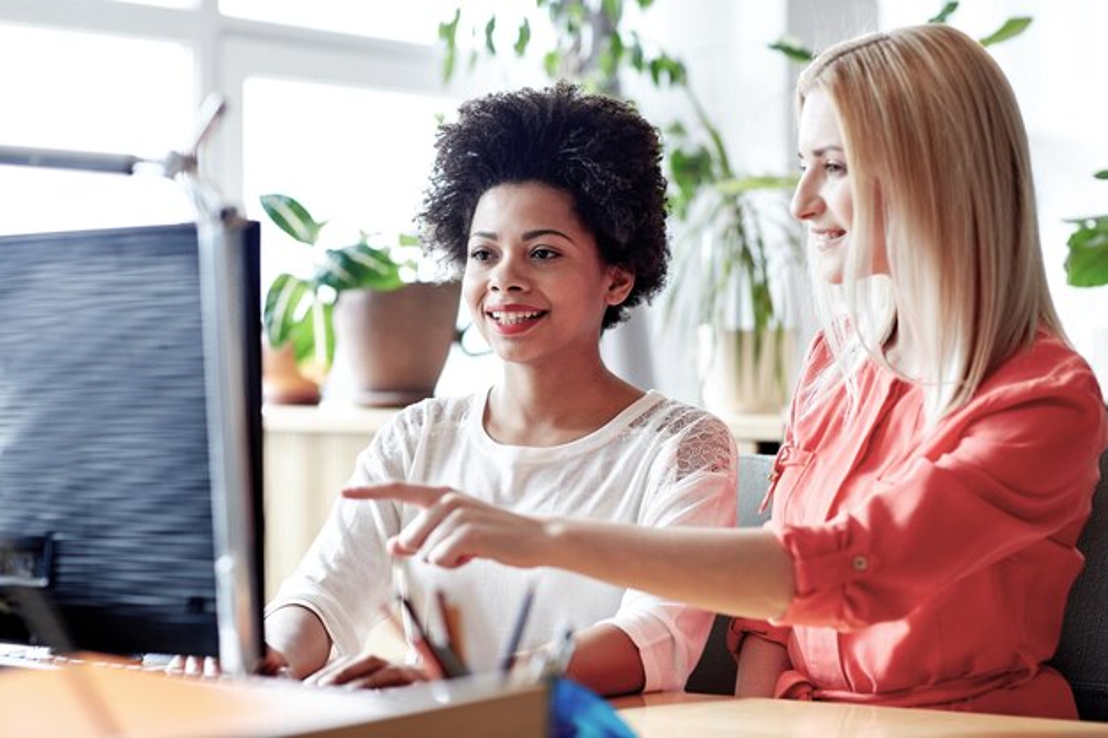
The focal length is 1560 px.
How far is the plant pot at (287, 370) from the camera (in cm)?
349.8
